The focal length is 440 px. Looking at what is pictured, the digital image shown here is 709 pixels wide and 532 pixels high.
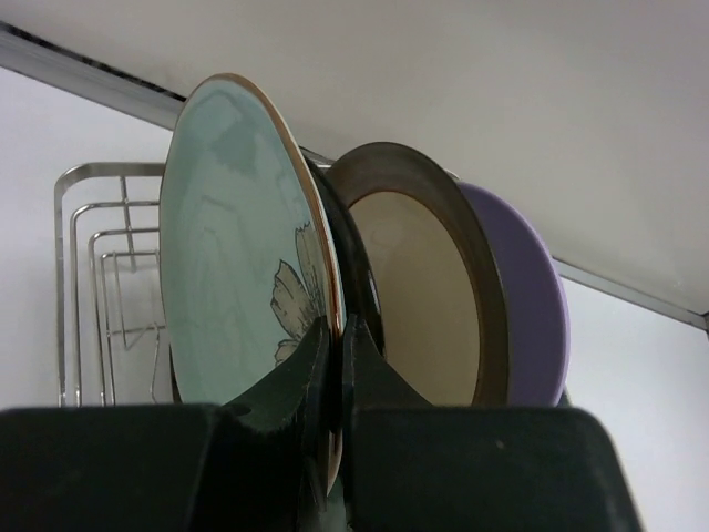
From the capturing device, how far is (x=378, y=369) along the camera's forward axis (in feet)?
0.315

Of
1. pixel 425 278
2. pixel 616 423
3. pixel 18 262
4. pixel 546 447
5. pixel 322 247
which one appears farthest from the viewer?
pixel 616 423

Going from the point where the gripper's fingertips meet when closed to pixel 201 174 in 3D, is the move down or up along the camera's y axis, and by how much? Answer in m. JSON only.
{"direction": "up", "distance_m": 0.067}

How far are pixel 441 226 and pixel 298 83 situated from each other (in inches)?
10.60

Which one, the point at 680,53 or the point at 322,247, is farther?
the point at 680,53

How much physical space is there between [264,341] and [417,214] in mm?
106

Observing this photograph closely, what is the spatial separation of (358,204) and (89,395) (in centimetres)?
22.8

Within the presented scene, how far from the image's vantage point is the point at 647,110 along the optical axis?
407 mm

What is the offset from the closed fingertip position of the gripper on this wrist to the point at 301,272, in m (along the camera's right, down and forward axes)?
(-0.016, -0.018, 0.018)

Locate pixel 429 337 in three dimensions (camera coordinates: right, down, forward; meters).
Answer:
(0.038, 0.036, 0.232)

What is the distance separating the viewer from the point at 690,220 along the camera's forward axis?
515 millimetres

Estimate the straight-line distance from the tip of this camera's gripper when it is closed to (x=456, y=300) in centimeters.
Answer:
9.3

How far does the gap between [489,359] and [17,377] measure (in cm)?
30.2

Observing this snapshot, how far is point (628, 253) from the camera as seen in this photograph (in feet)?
1.886

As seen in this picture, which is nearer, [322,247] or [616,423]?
[322,247]

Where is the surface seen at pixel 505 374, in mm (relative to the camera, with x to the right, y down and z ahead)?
(68, 48, 200)

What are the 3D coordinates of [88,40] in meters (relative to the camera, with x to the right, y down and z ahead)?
(-0.252, -0.215, 0.406)

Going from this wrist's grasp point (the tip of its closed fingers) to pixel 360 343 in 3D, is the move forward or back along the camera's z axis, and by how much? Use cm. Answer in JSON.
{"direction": "back", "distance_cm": 3.5}

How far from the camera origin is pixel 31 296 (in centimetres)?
31.4

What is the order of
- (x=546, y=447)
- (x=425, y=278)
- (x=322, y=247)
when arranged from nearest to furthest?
1. (x=546, y=447)
2. (x=322, y=247)
3. (x=425, y=278)

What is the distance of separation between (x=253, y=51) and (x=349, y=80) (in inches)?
3.61

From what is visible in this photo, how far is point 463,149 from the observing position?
467 millimetres

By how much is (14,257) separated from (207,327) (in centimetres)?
19.5

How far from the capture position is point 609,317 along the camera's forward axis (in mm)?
559

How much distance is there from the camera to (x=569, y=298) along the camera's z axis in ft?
1.784

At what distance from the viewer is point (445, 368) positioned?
222mm

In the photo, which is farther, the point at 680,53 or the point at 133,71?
the point at 133,71
